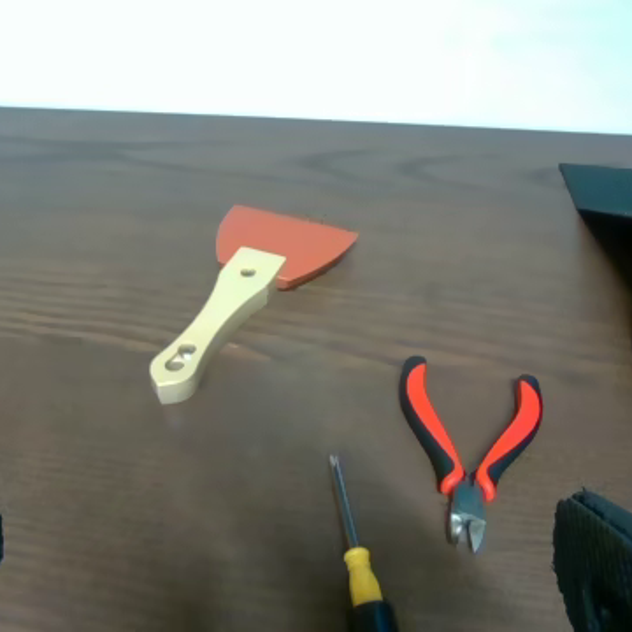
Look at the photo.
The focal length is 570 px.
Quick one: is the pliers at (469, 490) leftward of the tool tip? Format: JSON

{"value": false}

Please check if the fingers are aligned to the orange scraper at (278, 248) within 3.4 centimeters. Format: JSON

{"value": false}

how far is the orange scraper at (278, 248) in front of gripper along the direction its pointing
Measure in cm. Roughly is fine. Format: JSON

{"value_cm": 30}

